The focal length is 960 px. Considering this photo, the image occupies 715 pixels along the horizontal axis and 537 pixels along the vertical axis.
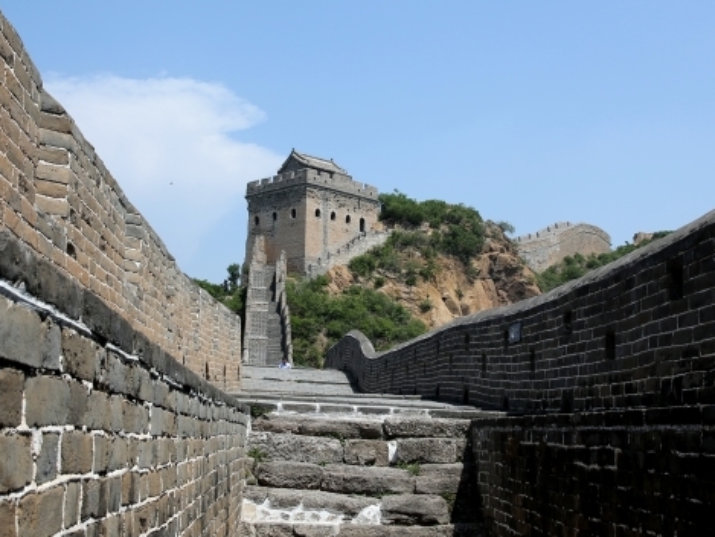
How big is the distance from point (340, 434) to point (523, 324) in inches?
103

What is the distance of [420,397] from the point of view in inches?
690

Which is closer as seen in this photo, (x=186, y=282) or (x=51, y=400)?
(x=51, y=400)

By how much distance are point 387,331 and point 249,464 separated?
2925 cm

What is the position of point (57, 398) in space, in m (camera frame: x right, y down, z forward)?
(-0.80, 0.35, 2.54)

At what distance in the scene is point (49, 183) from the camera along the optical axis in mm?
5643

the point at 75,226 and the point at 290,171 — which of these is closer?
the point at 75,226

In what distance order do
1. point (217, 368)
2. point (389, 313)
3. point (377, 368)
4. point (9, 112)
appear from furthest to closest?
point (389, 313)
point (377, 368)
point (217, 368)
point (9, 112)

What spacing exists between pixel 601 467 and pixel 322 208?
5027cm

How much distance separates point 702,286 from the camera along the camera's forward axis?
712cm

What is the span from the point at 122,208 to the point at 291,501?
401 cm

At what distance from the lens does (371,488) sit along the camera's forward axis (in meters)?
10.2

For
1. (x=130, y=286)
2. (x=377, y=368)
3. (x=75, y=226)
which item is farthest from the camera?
(x=377, y=368)

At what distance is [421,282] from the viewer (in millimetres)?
48140

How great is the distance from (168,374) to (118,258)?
313 cm

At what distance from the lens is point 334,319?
130 ft

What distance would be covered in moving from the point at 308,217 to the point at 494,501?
46534mm

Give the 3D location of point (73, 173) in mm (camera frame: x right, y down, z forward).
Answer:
(-1734, -582, 5819)

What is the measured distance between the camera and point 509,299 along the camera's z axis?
5146 centimetres

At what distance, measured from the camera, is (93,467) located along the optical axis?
2903 millimetres

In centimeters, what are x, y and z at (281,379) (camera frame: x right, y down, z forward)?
(-181, 262, 2269)

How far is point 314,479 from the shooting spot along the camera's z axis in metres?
10.2

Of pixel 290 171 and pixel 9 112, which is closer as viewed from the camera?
pixel 9 112
